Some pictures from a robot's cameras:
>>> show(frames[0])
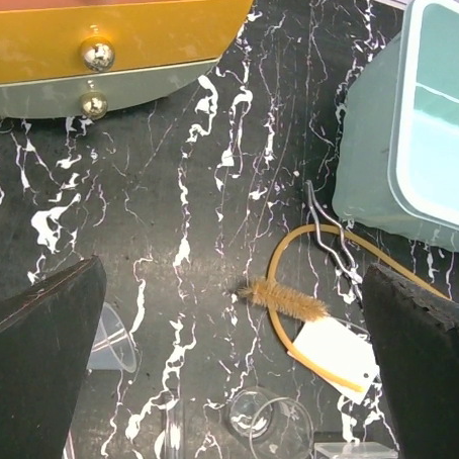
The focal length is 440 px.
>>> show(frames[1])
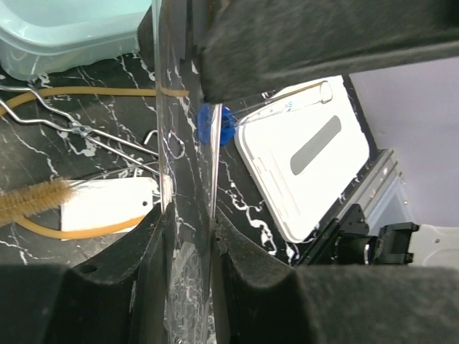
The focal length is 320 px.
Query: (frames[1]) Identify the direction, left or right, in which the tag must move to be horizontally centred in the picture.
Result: right
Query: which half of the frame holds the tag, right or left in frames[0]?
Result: right
